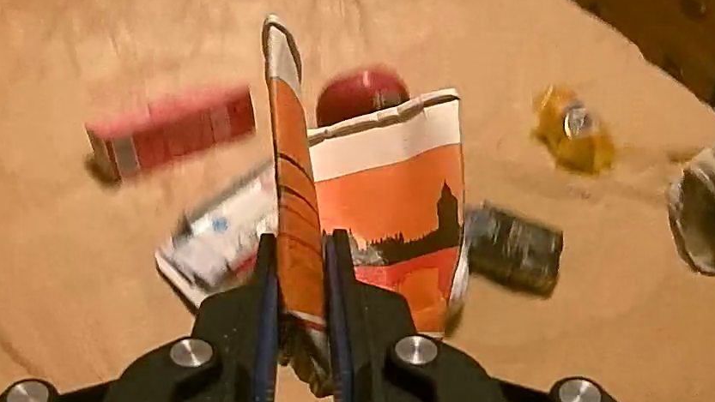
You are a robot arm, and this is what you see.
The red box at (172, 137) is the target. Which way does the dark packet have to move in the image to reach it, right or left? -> left
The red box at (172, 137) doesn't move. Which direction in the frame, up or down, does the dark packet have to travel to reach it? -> up
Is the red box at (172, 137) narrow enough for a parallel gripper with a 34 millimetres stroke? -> no
